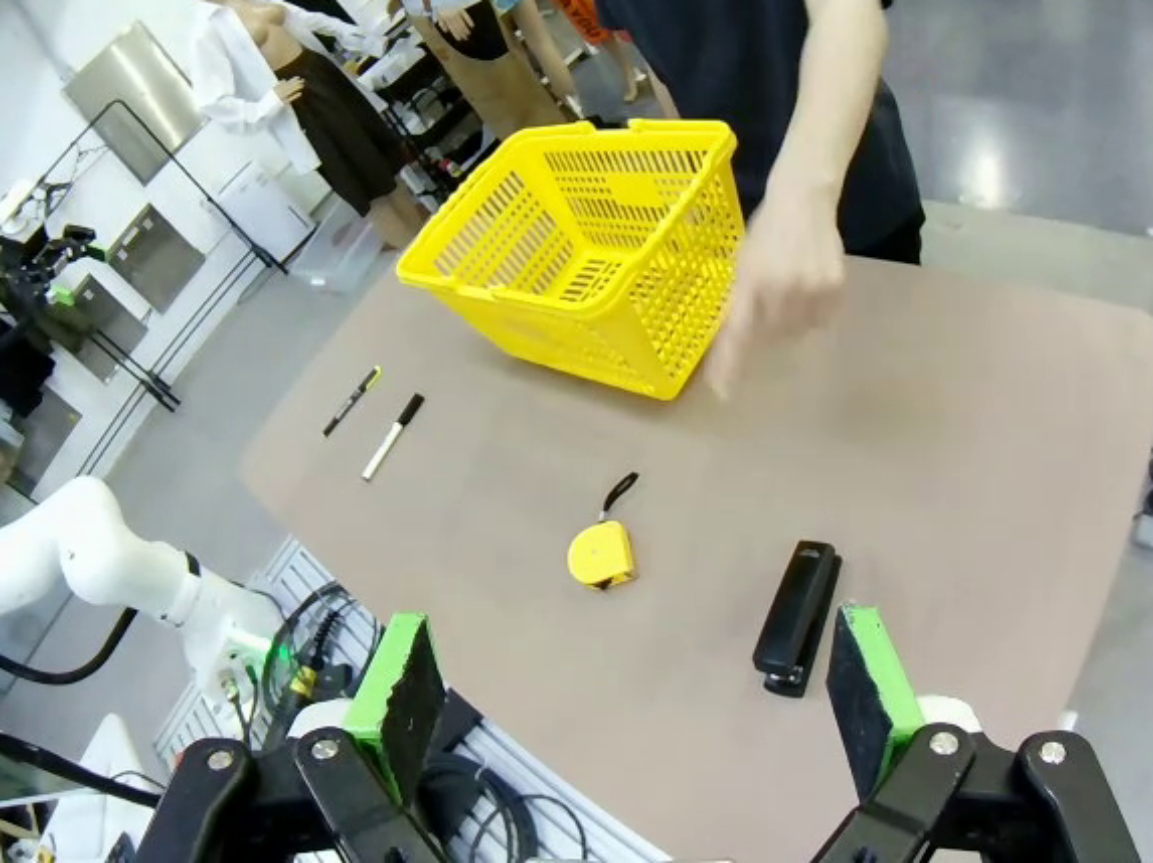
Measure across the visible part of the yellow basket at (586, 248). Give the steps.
Actual size: about 27.4 cm
Opposite edges: (538, 363), (606, 132)
Apparent size = sqrt((606 - 538)^2 + (363 - 132)^2) = 241 px
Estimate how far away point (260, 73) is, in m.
1.977
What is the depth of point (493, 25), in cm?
201.8
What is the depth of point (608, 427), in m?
0.777
